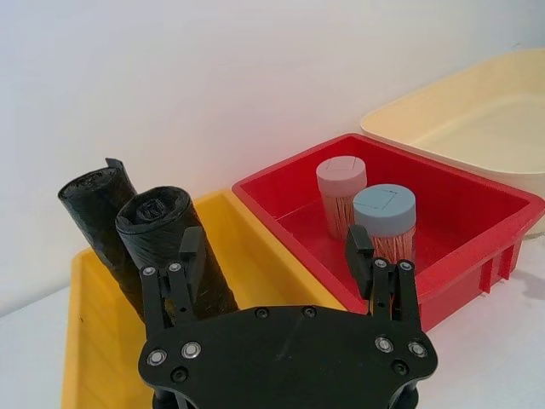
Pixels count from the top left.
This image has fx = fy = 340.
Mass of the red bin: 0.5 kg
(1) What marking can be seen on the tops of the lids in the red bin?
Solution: The lids have thin dark lines on top.
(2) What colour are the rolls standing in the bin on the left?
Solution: The rolls are black.
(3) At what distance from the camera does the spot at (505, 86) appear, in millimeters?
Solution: It's about 581 mm away.
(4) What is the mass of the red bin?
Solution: The red bin has a mass of 0.5 kg.
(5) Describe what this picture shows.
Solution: A black gripper reaches over a white surface with a yellow bin holding two black rolls, a red bin holding two lidded containers of thin sticks, and a cream-coloured tub behind them.
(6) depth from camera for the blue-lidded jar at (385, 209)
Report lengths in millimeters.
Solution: Estimated at 286 mm.
